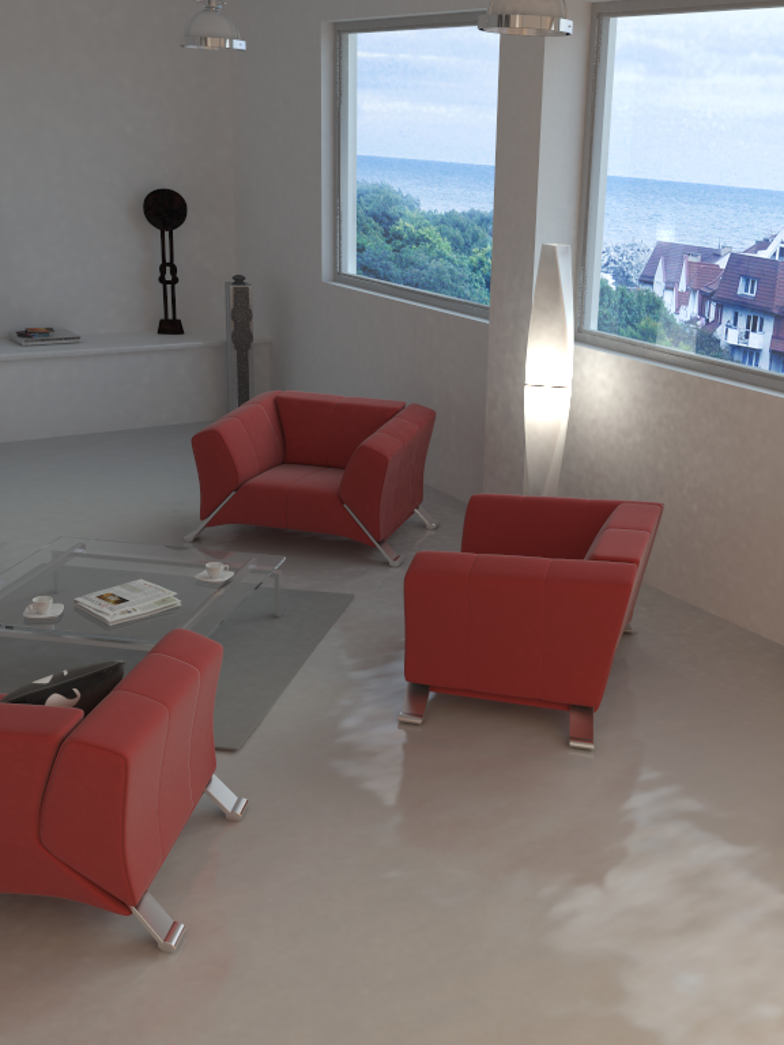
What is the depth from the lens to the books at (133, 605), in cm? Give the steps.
Edges: (74, 600), (180, 606)
Real span parallel to the image plane ~ 46.0 cm
Apparent span = sqrt((180 - 74)**2 + (606 - 600)**2) = 106 px
Focal length ~ 1210 px
Depth = focal length * real span / apparent span = 1210 * 46.0 / 106 = 525.1 cm
